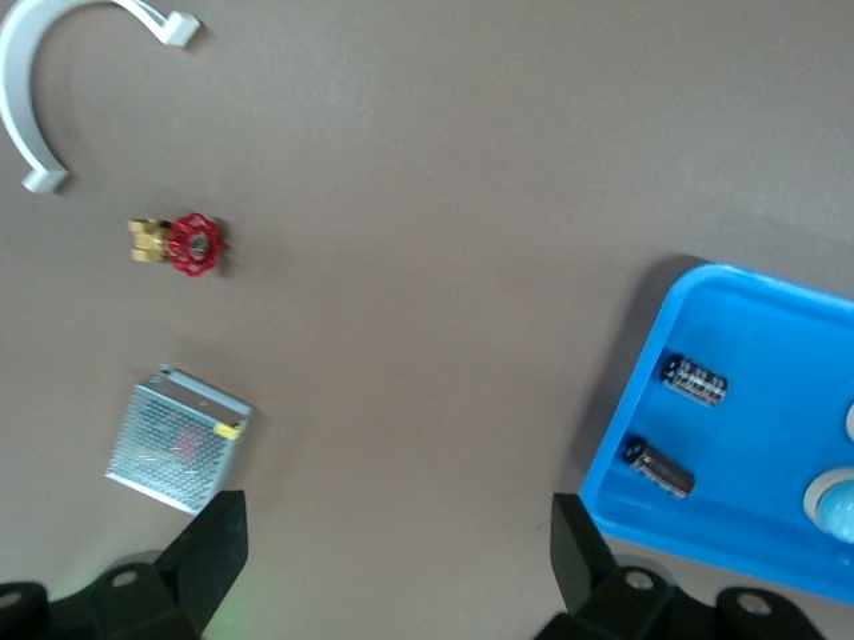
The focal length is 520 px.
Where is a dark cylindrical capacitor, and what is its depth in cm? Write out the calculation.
Location: (642, 456)
Opposite edges: (628, 445), (690, 491)
Size in pixels = √((690 − 628)² + (491 − 445)²) = 77 px
Real size ≈ 6.6 cm
Distance from the camera = focal length × real size / size in pixels = 520 × 6.6 / 77 = 44.6 cm
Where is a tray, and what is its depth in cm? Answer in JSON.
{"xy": [775, 336], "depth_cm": 44.0}
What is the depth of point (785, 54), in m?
0.380
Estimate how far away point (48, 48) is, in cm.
41.6
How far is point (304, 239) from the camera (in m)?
0.447
